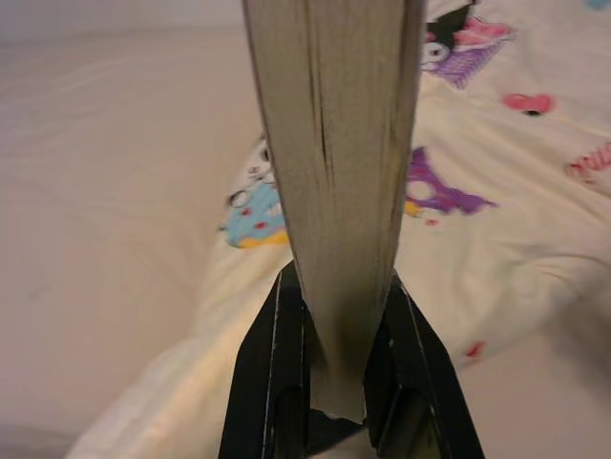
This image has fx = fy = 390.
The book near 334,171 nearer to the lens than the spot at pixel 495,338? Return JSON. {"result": true}
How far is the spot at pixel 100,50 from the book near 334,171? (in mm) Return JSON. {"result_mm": 1008}
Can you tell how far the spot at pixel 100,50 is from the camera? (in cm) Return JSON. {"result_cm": 86.0}
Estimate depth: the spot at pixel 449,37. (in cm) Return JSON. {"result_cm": 70.3}
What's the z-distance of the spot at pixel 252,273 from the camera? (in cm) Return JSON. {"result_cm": 43.7}
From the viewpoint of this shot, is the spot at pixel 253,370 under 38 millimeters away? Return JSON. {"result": false}
